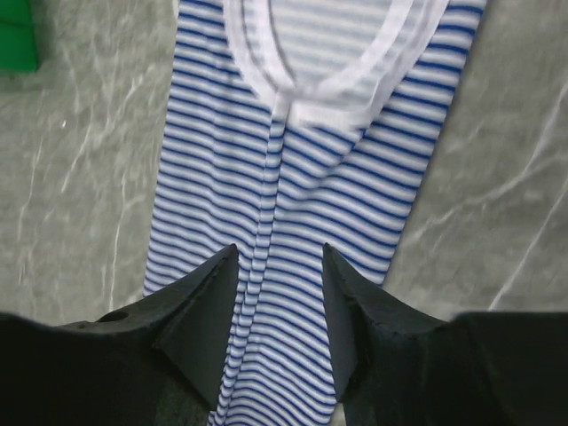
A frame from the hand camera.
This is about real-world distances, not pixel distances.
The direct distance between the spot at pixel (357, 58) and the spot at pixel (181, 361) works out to 0.20 metres.
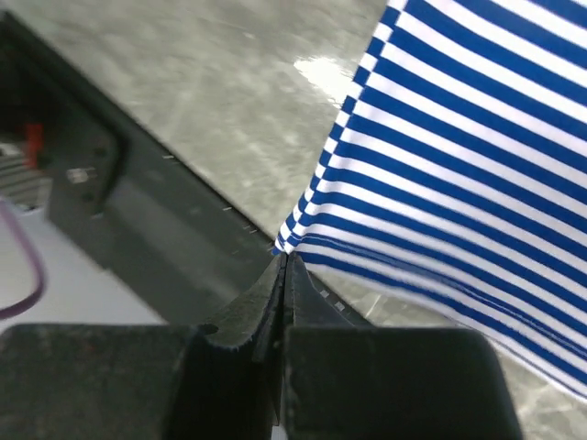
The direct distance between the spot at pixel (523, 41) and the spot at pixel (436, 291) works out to 0.11 metres.
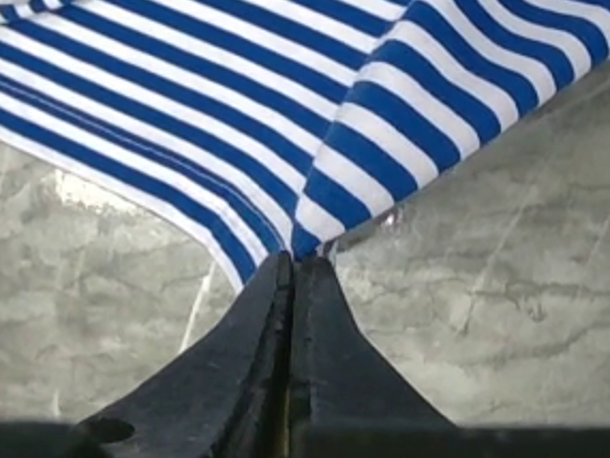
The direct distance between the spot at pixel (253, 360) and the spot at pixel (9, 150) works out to 0.20 metres.
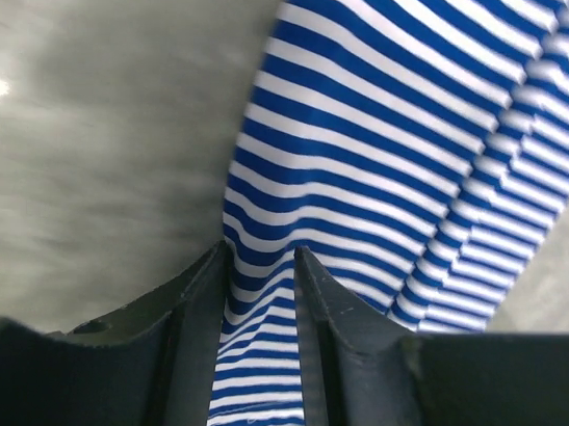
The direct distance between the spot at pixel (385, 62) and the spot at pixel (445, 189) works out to 0.07 metres.
